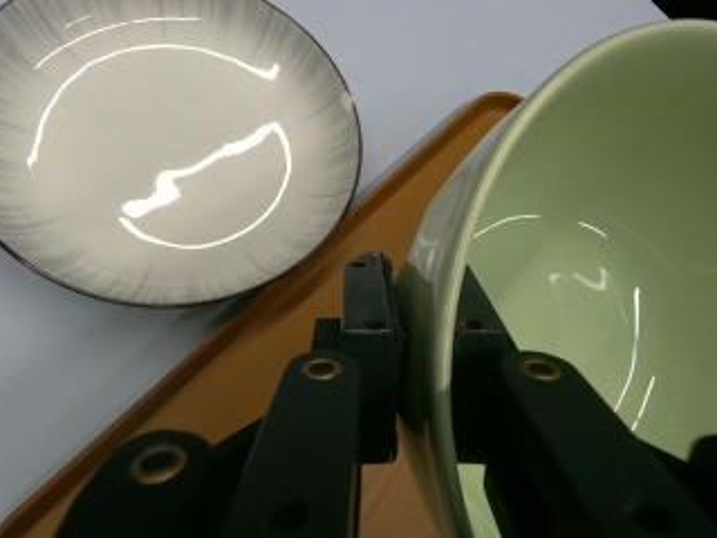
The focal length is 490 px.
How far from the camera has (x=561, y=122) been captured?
14.5 cm

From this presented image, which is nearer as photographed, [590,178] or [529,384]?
[529,384]

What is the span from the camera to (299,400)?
68 mm

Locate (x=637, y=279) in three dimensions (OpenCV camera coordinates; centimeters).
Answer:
(10.6, 0.4, 18.6)

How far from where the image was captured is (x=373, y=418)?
0.081 meters

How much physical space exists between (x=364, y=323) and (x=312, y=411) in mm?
22

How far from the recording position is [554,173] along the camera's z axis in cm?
16.8

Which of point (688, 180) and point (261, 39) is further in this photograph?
point (261, 39)

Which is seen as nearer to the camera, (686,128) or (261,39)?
(686,128)

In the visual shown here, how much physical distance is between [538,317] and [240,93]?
0.775 feet

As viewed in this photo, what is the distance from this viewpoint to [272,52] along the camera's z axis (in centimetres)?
31.7

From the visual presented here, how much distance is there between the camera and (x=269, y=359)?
0.890 ft

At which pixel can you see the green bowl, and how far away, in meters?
[653, 225], 0.180 meters

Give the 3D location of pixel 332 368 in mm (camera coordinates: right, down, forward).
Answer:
(-4, 15, 75)

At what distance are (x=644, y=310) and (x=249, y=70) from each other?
0.266 meters

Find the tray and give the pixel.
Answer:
(249,346)

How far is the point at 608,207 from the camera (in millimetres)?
180

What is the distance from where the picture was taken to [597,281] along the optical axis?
185 millimetres

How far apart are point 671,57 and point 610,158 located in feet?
0.173
